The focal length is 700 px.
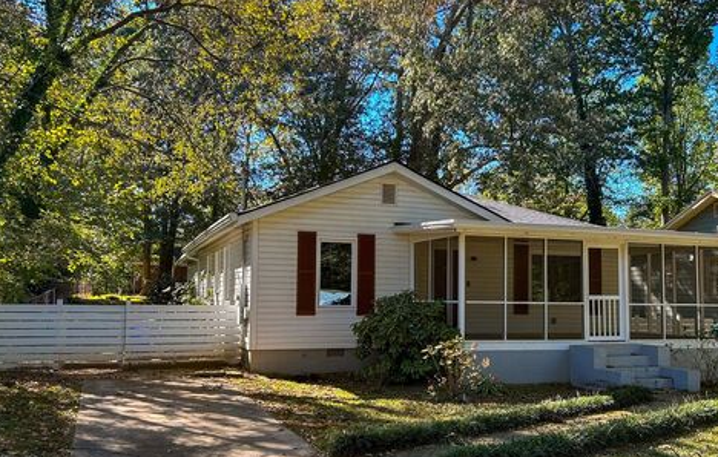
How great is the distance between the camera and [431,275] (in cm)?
1423

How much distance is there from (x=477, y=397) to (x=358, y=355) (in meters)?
2.69

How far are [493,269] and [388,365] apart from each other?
5079 millimetres

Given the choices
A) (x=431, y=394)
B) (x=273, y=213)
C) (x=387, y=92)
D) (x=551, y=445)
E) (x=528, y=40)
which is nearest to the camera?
(x=551, y=445)

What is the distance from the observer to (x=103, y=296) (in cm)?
3327

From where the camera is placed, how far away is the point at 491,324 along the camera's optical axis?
15.7m

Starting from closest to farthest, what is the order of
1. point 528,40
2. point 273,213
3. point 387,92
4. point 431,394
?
point 431,394 → point 273,213 → point 528,40 → point 387,92

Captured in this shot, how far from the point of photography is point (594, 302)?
45.0 ft

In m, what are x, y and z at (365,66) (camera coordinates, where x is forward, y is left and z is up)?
(25.95, -0.27, 5.96)

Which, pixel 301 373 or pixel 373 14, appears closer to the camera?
pixel 301 373

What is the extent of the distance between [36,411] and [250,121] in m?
7.35

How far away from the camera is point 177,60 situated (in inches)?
626

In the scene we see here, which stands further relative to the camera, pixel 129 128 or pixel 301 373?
pixel 129 128

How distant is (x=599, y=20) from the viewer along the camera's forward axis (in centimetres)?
2868

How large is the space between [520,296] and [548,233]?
3503mm

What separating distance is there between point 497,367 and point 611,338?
8.68 ft

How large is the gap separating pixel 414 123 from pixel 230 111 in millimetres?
11939

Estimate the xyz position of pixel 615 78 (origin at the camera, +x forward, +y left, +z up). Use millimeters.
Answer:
(28900, -10758, 6258)

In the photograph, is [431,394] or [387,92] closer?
[431,394]

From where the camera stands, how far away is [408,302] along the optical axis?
1206 cm

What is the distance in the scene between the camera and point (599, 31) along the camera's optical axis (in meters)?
28.5

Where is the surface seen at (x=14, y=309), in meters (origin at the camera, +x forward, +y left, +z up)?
(12.16, 5.83, -1.37)

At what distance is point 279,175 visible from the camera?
90.6 feet
